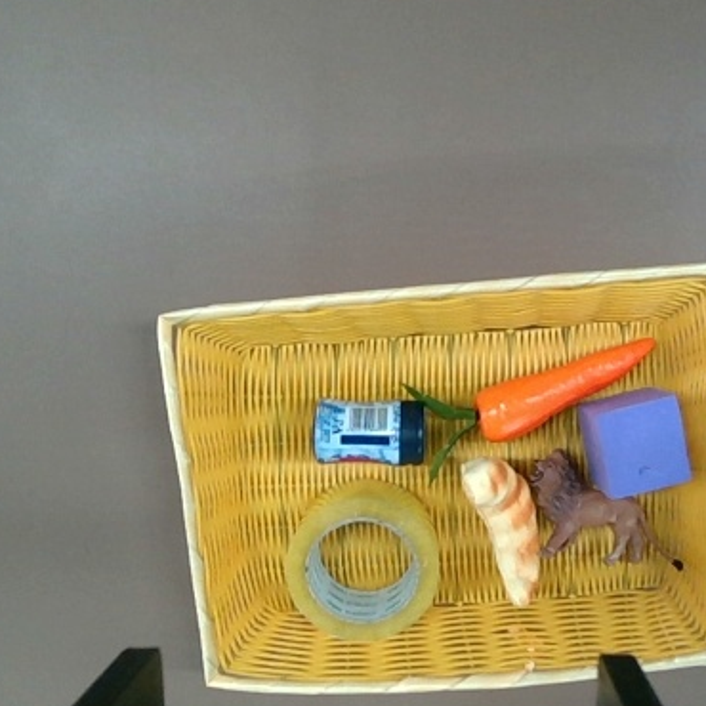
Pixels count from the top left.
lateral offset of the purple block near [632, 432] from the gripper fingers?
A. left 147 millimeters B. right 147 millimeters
B.
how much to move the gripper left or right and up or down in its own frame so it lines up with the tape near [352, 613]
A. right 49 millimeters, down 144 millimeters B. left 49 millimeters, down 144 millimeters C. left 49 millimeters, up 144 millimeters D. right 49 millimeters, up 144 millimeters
B.
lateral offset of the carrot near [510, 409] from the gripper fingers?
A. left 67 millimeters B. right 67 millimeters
B.
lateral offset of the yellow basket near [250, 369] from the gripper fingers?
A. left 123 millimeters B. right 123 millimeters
A.
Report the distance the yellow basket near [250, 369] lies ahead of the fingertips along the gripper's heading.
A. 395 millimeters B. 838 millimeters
A.
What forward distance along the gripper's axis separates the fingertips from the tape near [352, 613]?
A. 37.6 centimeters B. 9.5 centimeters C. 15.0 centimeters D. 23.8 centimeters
A.
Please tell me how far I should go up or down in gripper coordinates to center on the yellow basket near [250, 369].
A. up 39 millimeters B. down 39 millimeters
A.
